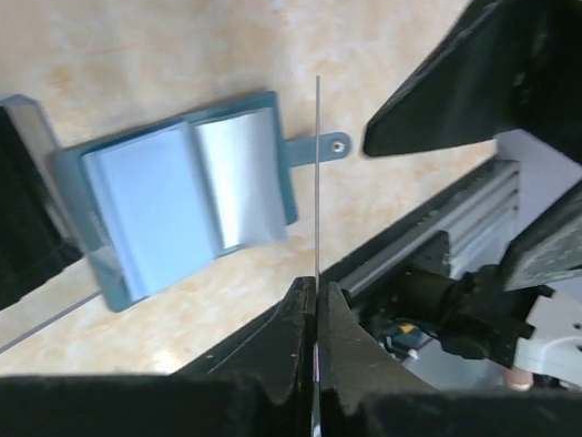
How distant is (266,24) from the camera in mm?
345

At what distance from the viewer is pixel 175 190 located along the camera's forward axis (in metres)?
0.307

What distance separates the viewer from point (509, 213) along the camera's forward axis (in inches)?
28.12

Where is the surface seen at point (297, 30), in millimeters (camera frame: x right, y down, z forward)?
(5, -142, 365)

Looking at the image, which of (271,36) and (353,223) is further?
(353,223)

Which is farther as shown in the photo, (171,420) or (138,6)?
(138,6)

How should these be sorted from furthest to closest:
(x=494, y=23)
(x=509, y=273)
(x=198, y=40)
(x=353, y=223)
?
(x=353, y=223)
(x=198, y=40)
(x=494, y=23)
(x=509, y=273)

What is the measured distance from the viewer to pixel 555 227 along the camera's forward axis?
0.348ft

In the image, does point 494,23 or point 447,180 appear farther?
point 447,180

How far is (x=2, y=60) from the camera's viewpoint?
0.241 m

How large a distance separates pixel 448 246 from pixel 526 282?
0.491 meters

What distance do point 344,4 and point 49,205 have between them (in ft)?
0.915

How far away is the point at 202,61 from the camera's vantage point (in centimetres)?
31.6

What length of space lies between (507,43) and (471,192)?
48.9 centimetres

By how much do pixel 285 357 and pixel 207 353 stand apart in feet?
0.977

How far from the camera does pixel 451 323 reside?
1.455 feet

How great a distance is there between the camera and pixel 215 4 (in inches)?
12.40

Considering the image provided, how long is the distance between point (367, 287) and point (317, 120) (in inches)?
7.15

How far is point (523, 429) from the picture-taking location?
0.098ft

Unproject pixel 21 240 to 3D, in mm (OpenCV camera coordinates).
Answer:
(-129, 11, 235)

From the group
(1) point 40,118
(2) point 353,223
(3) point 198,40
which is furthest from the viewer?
(2) point 353,223

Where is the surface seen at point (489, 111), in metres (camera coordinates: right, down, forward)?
(0.072, -0.039, 0.171)

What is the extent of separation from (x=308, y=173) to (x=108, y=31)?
18.8 cm
